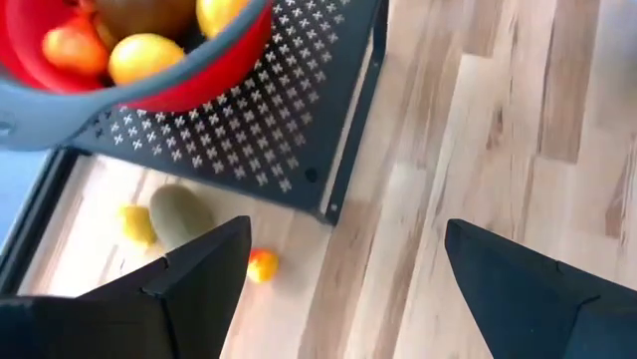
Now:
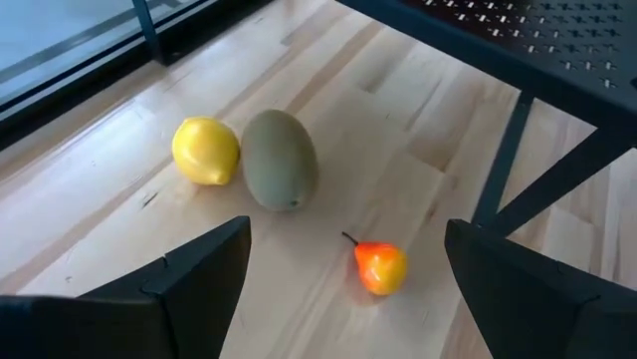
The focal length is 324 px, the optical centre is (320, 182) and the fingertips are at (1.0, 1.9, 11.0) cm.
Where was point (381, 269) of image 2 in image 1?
[255, 270]
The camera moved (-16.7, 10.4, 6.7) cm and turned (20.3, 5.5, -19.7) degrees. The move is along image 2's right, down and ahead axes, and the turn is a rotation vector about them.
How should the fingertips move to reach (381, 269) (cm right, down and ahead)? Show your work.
In image 1: (255, 270)
Lens distortion: small
Without the rotation = (255, 270) rotated by (-20.3, -5.5, 19.7) degrees = (154, 374)
Disparity in x = 154 - 381 = -227 px
Pixels from centre = 154 - 320 = -166 px
Depth = (focal length × move right - pixels from centre × move ahead) / disparity = (324 × (-16.7) - (-166) × 6.7) / (-227) = (-5410.8 - (-1112.2)) / (-227) = -4298.6 / (-227) = 18.9 cm
Right of the camera = (x - centre x) × depth / focal length = (381 - 320) × 18.9 / 324 = 3.6 cm
Down from the camera = (y - centre y) × depth / focal length = (269 - 182) × 18.9 / 324 = 5.1 cm
Offset = (right, down, depth) - fingertips = (3.6, 5.1, 18.9) - (1.0, 1.9, 11.0) = (2.6, 3.2, 7.9) cm
Between the fingers? no
